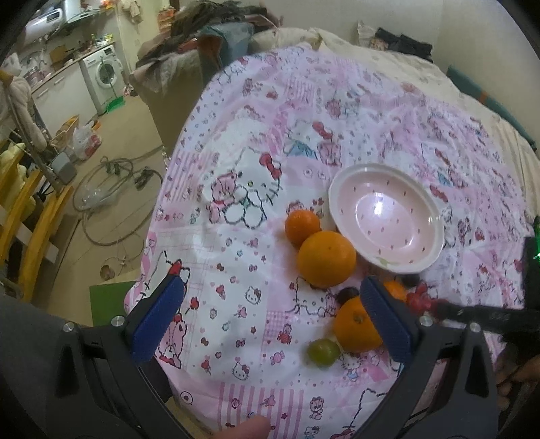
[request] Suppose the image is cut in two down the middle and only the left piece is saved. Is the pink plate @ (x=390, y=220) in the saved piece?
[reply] No
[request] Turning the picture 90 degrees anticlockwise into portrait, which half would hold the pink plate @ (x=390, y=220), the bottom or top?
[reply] Top
